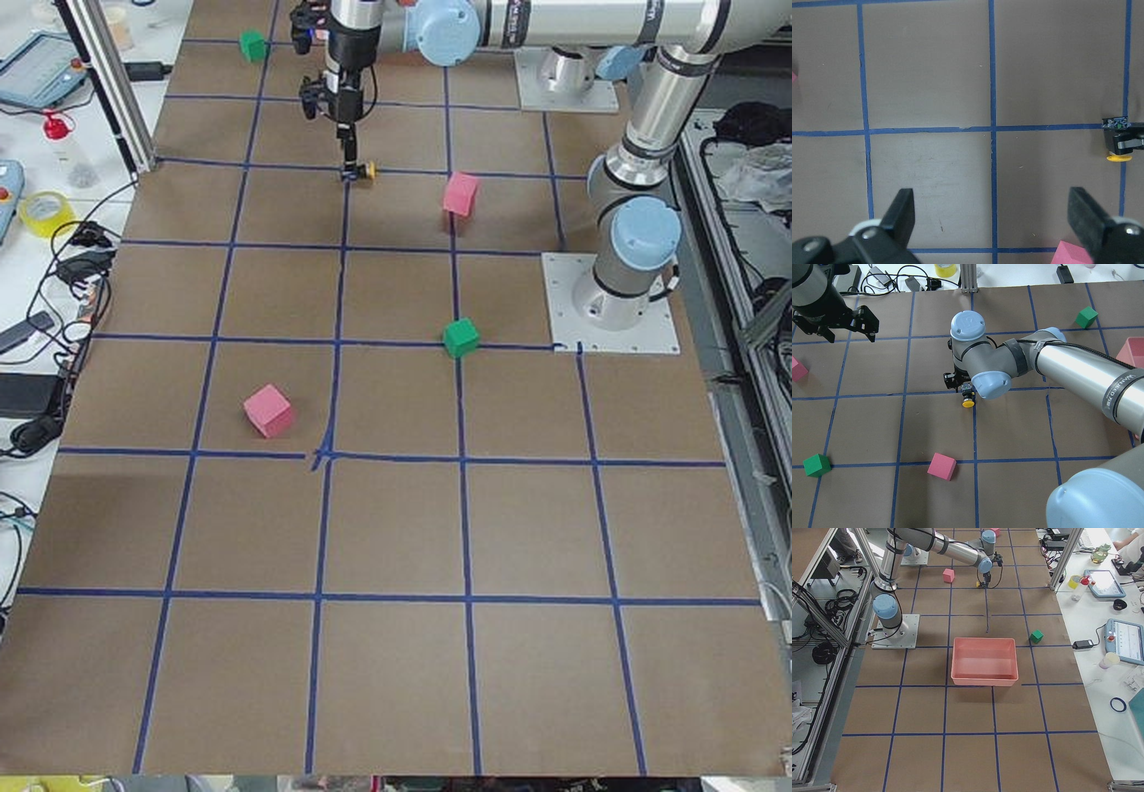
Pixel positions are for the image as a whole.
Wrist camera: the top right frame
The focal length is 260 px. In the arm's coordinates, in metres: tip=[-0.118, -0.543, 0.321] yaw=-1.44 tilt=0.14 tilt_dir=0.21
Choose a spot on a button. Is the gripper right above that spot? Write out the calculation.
Button: pixel (1119, 158)
Where the gripper would land: (984, 139)
Offset right in the picture ≈ 0.236 m
Offset up in the picture ≈ -0.035 m
Picture right, in the arm's axes = (cos(yaw), sin(yaw)) = (cos(-1.44), sin(-1.44)) = (0.130, -0.991)
Picture up, in the arm's axes = (-sin(yaw), cos(yaw)) = (0.991, 0.130)
Move = offset right × picture right + offset up × picture up = 0.236 × (0.130, -0.991) + (-0.035) × (0.991, 0.130) = (-0.004, -0.238) m
New position = tip + move = (-0.118, -0.543) + (-0.004, -0.238) = (-0.122, -0.781) m
Distance to move = √((-0.004)² + (-0.238)²) = 0.238 m
Lined up (within 0.02 m)? 0.238 ≥ 0.02, so no
